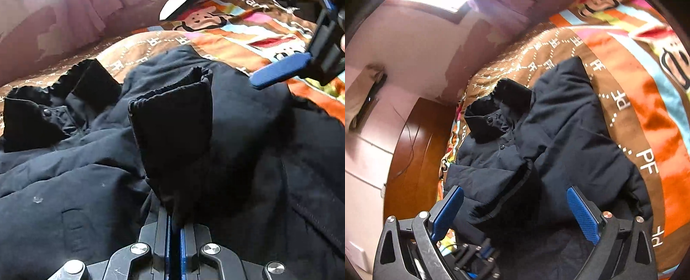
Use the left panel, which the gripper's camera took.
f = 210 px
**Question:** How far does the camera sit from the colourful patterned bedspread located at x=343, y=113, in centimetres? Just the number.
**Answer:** 21.6

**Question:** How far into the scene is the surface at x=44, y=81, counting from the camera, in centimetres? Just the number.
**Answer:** 66.4

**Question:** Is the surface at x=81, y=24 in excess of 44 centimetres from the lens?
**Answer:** yes

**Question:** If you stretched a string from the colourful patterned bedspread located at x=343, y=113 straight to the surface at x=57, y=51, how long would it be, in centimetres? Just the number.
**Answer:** 115.9

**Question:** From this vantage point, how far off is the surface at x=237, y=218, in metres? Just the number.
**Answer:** 0.126

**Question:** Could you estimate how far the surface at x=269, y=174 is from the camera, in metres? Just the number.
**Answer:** 0.145

